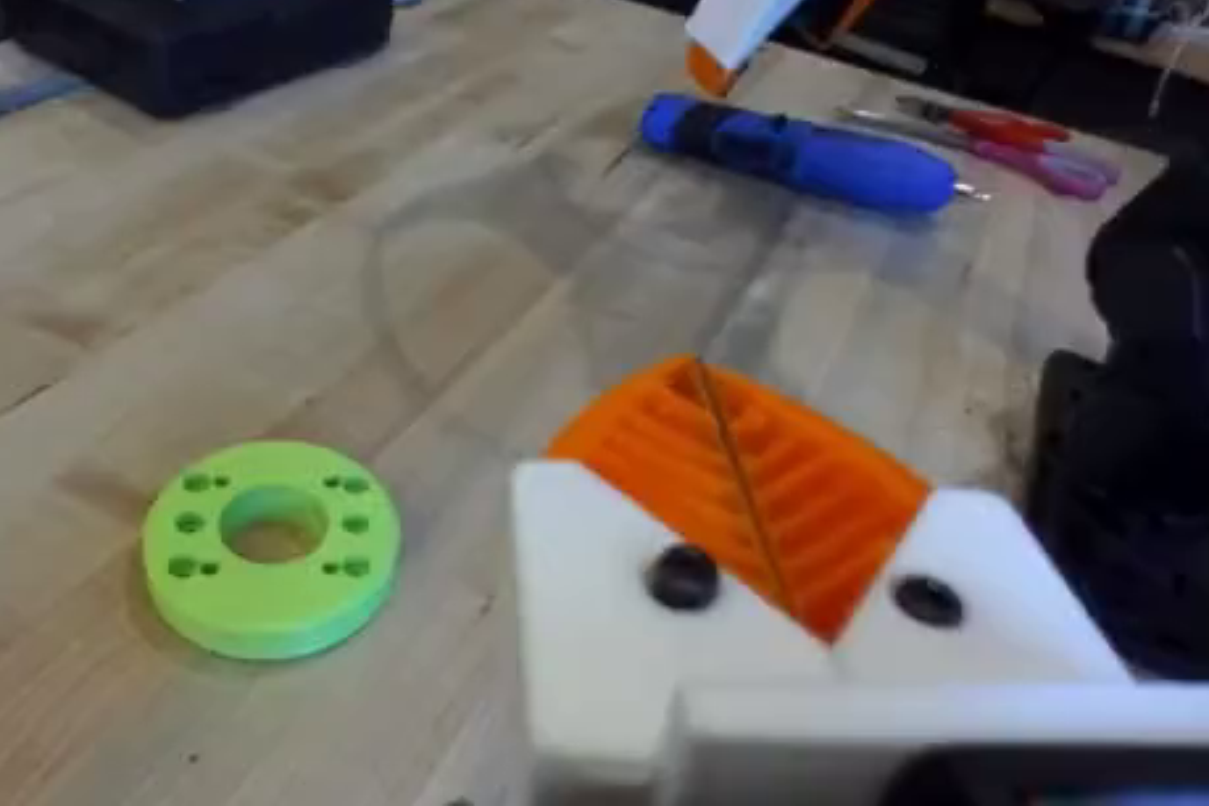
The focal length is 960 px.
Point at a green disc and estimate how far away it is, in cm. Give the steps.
Position in the image: (277, 501)
Edges: (143, 551), (399, 551)
Apparent span = 399 - 143 = 256 px
Real span ≈ 8.7 cm
Depth = focal length · real span / apparent span = 960 · 8.7 / 256 = 32.6 cm
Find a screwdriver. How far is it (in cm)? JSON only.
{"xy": [857, 169], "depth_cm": 61.9}
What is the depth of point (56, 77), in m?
0.642
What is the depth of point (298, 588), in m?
0.319
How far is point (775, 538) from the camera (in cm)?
12.7
